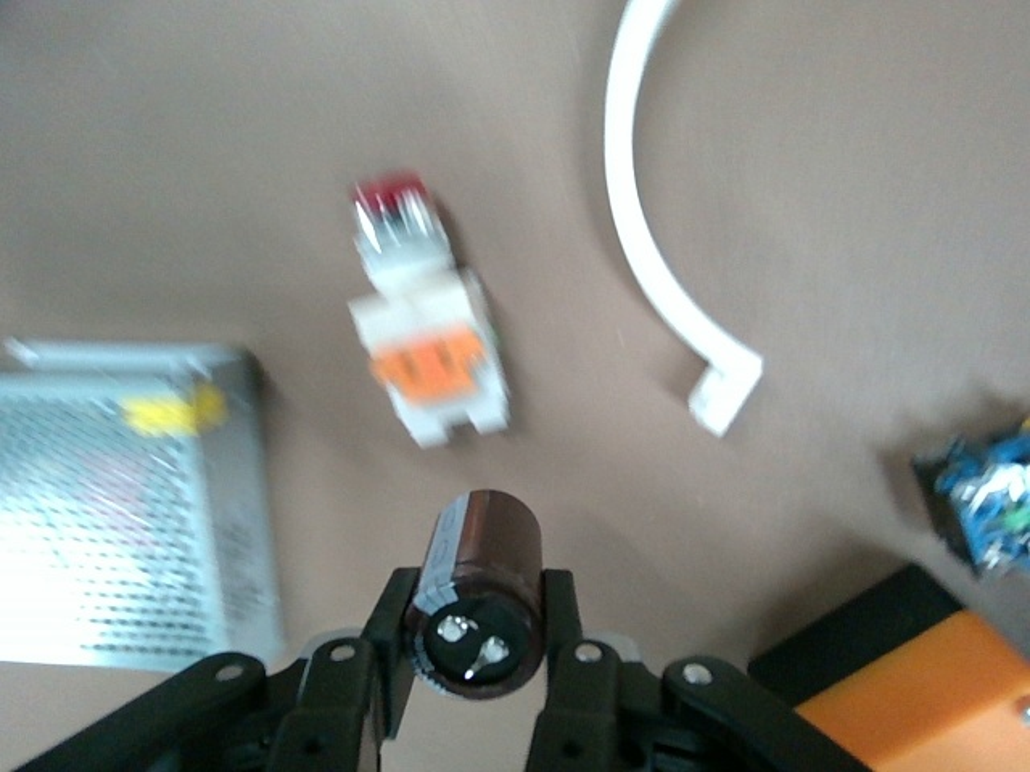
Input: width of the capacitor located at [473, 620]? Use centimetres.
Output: ~2.8 centimetres.
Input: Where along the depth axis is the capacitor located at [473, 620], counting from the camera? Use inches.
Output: ~5.2 inches.
